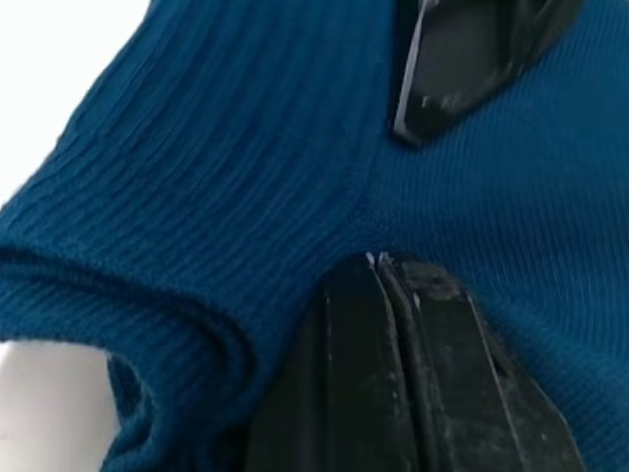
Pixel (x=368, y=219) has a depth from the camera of 99 millimeters.
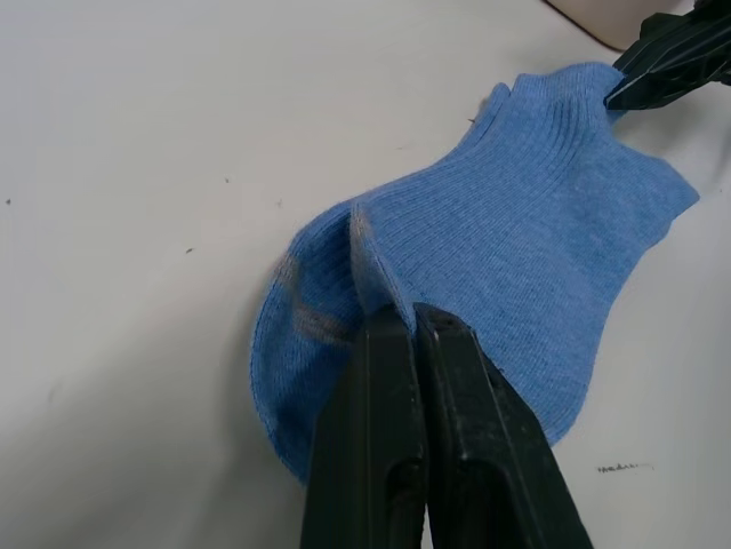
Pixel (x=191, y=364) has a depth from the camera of 102 millimeters.
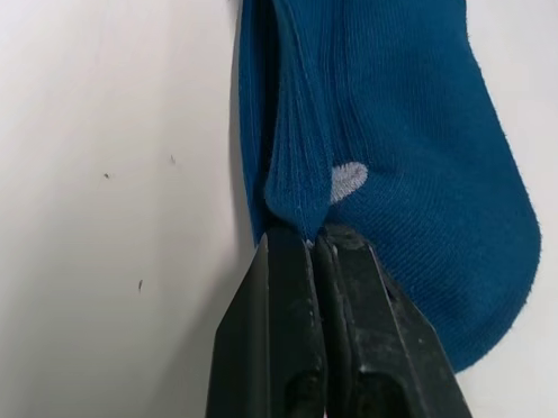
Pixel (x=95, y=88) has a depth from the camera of 116 millimeters.
